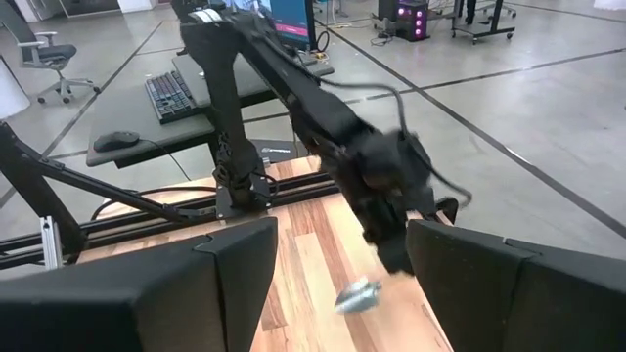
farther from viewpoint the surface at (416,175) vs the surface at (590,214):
the surface at (590,214)
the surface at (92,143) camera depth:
36.7 in
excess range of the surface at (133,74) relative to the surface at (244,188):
135.3 in
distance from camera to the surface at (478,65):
151.1 in
